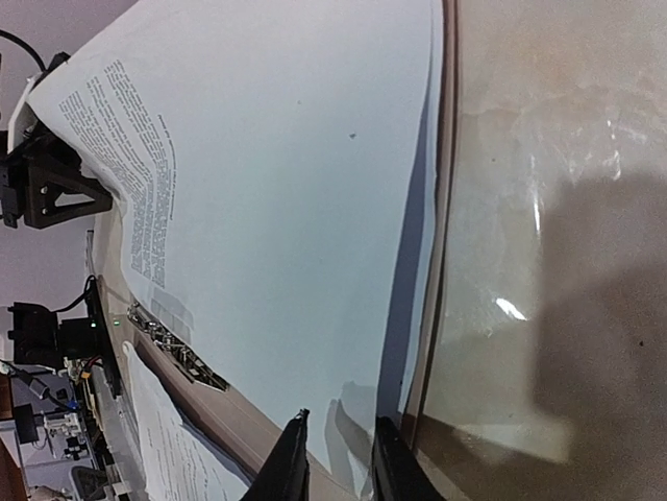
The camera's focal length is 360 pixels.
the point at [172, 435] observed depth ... 24.2 cm.
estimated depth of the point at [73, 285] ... 60.9 cm.
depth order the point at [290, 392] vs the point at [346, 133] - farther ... The point at [290, 392].
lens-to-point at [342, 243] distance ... 11.0 cm.
